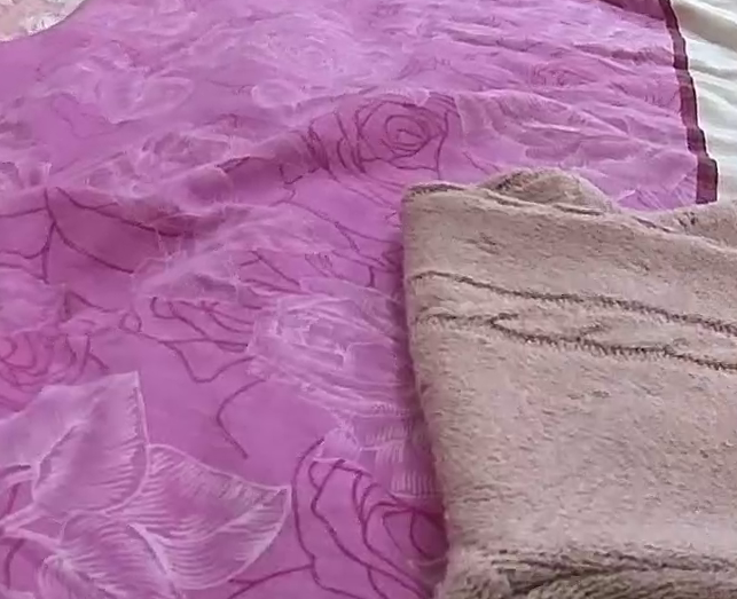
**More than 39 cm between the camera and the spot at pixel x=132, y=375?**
no

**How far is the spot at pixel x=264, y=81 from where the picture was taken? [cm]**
roughly 40.6 cm

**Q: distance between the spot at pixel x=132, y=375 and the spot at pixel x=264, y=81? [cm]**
roughly 22.4 cm

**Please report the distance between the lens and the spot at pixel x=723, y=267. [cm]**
roughly 24.9 cm

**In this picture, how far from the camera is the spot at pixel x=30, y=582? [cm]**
roughly 15.4 cm

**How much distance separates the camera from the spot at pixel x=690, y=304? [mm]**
roughly 235 mm

